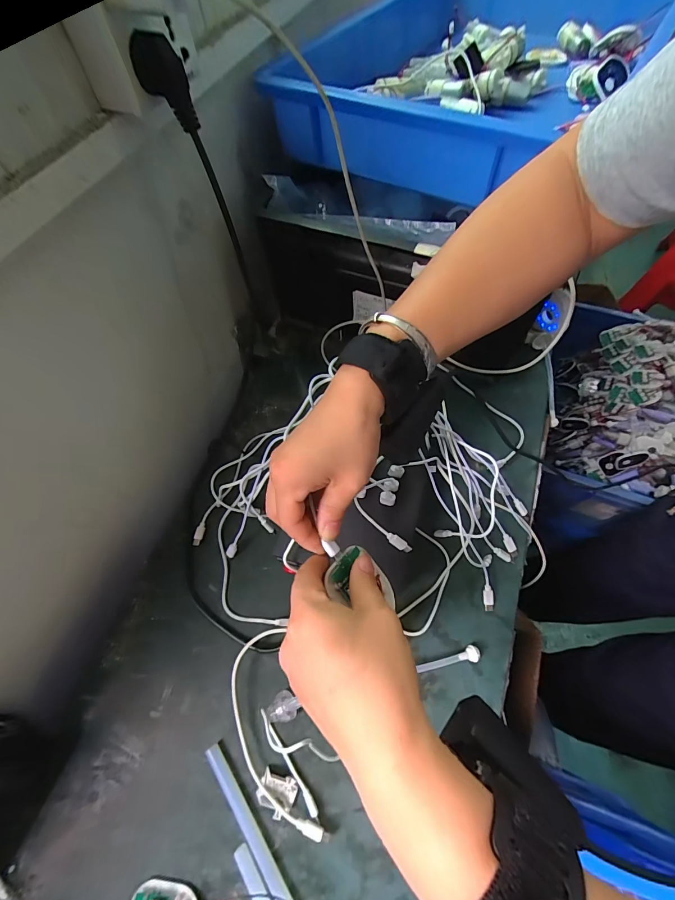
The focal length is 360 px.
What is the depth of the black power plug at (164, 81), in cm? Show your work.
Edge pixels: (152, 32), (185, 132)
True span ≈ 7.9 cm
Span in pixels = √((185 − 152)² + (132 − 32)²) = 105 px
Depth = focal length × true span ÷ span in pixels = 360 × 7.9 ÷ 105 = 27.1 cm
